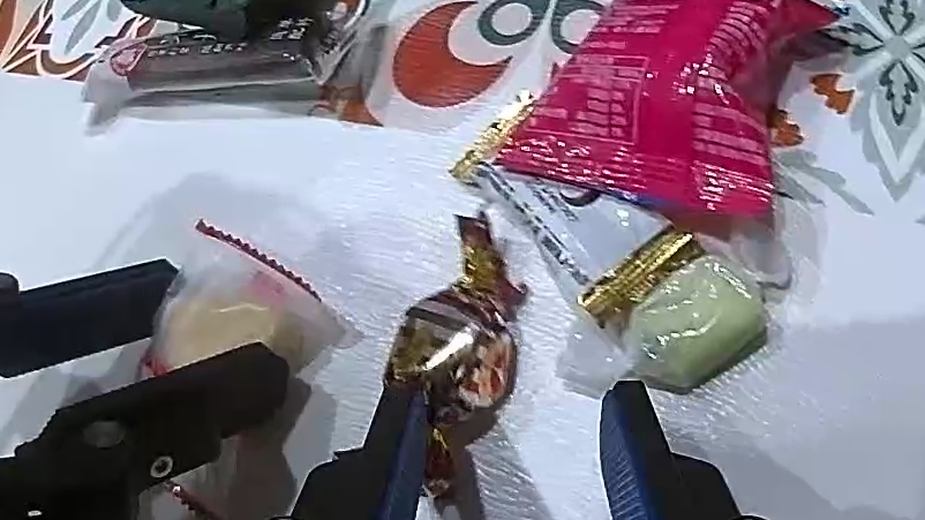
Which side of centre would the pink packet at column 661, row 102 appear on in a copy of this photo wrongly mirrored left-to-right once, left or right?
Left.
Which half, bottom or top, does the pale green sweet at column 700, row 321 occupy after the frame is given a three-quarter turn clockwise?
Top.
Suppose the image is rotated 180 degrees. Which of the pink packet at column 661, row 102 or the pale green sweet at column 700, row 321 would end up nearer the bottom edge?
The pink packet.
